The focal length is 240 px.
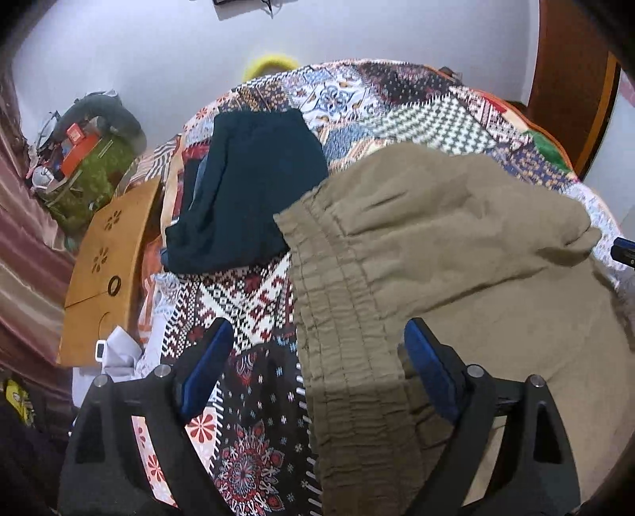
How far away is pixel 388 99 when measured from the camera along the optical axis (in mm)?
461

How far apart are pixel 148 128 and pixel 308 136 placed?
1.361m

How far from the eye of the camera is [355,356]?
5.11 inches

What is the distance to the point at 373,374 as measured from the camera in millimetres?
118

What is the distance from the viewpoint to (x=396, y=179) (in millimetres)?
230

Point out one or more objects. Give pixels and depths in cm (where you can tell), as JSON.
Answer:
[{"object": "wooden board", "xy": [107, 274]}, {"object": "folded dark navy garment", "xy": [246, 191], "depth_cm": 33.0}, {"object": "ribbed elastic waistband", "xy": [349, 357], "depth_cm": 13.0}, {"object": "patchwork blanket", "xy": [246, 294]}, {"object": "green bag", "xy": [91, 179]}]

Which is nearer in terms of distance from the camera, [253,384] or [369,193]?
[253,384]

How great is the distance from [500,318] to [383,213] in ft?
0.420

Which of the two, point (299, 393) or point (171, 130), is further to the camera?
point (171, 130)

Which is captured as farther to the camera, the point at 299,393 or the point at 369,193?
the point at 369,193

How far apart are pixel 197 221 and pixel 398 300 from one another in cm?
28.2

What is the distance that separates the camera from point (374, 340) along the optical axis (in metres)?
0.134

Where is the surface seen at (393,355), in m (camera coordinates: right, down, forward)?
(0.042, 0.056, 0.124)

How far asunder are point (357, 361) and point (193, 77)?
1492mm

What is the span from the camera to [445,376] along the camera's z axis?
65mm

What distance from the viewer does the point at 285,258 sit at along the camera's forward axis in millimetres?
283

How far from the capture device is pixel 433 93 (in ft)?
1.398

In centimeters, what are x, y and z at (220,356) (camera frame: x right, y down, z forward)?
(-4.0, 4.0, 8.7)
